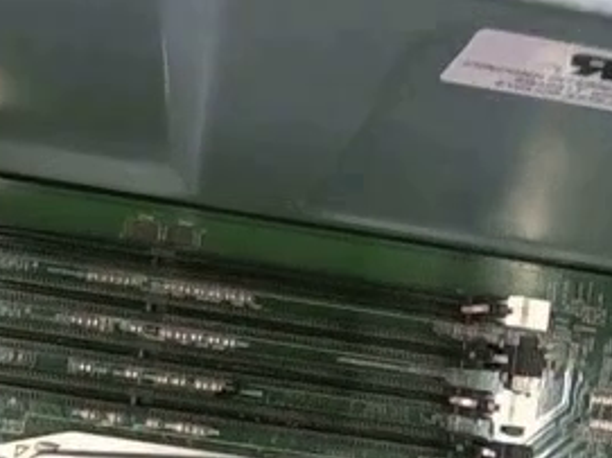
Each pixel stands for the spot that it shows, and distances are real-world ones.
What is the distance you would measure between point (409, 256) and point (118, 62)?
0.098m

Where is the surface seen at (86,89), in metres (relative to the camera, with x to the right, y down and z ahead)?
(-0.034, -0.022, 0.141)

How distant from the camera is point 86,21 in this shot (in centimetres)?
11.1

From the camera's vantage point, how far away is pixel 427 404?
0.199 meters

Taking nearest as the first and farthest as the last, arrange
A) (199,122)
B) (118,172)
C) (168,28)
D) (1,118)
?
(168,28), (199,122), (1,118), (118,172)

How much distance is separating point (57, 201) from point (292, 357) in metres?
0.062

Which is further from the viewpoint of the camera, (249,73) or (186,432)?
(186,432)

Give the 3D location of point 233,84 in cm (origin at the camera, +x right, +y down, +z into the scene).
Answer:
(-1.0, -1.9, 11.8)

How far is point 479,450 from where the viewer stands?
194 mm

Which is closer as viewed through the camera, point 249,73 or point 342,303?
point 249,73

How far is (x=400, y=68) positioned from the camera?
0.103 meters

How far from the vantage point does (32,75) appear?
0.138 metres

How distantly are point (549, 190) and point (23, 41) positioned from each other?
3.32 inches

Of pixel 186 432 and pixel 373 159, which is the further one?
pixel 186 432

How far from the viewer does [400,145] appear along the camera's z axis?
0.134m

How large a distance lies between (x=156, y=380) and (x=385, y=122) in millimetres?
95

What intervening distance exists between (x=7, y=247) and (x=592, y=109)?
130 millimetres

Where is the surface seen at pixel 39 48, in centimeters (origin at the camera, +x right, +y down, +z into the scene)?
(-3.7, -2.5, 12.4)

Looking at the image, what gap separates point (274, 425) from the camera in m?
0.195

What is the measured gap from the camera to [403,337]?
0.658ft

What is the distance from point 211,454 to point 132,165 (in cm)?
6.5

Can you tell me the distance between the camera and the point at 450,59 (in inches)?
3.89

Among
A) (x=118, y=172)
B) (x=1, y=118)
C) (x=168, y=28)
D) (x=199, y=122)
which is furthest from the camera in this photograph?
(x=118, y=172)
